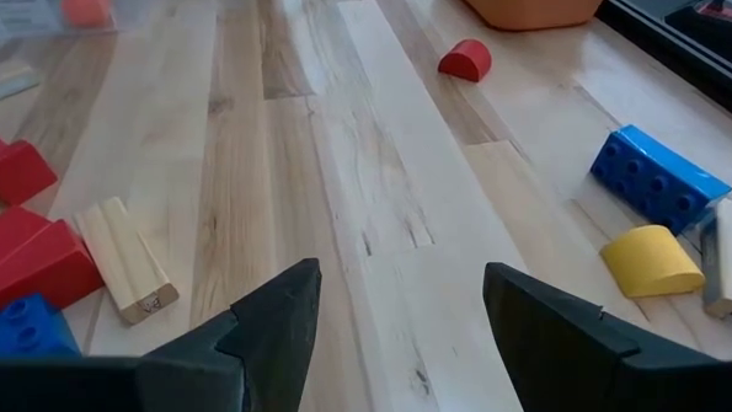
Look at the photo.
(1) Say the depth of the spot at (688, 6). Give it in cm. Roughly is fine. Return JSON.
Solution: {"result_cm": 156}
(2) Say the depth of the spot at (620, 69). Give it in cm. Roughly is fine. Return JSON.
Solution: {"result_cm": 36}
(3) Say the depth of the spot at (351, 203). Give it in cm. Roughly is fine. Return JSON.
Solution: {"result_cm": 24}
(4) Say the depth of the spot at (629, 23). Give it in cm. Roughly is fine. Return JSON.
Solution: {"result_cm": 39}
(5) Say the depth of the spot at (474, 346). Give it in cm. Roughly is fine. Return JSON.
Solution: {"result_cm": 18}
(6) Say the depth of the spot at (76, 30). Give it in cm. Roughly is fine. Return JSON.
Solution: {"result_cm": 39}
